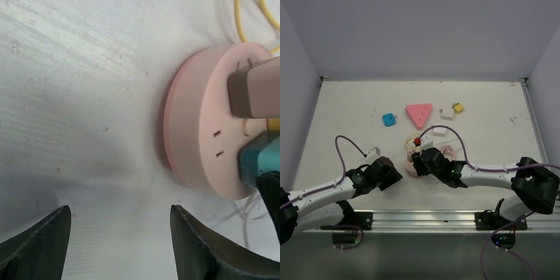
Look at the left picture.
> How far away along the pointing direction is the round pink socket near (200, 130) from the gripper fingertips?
2.8 cm.
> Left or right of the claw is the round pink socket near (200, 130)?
Right.
